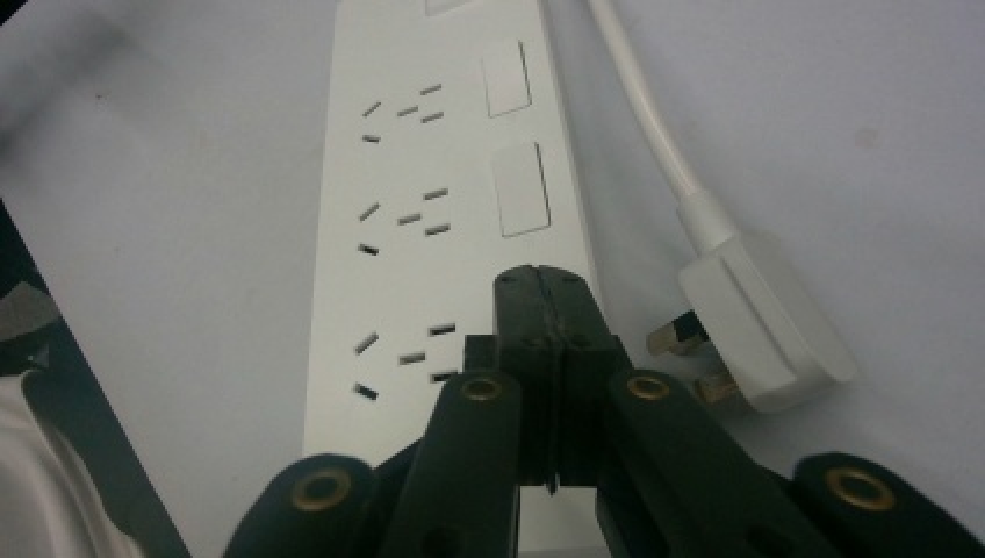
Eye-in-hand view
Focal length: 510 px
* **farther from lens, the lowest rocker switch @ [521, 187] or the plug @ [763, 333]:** The lowest rocker switch
